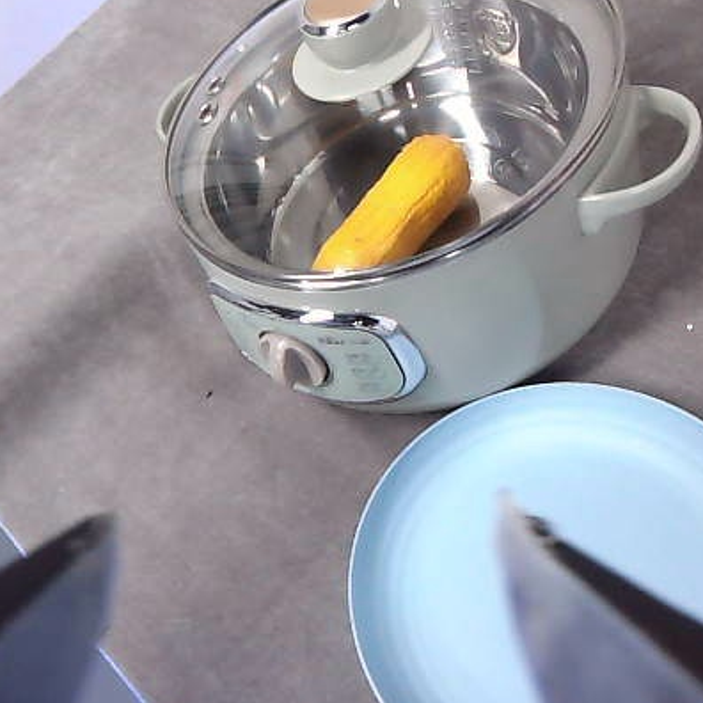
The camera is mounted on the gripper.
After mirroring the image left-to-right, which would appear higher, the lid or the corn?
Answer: the lid
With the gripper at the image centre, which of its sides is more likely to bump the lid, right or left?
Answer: right
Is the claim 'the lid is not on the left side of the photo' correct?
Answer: yes
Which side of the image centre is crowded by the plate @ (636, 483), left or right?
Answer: right
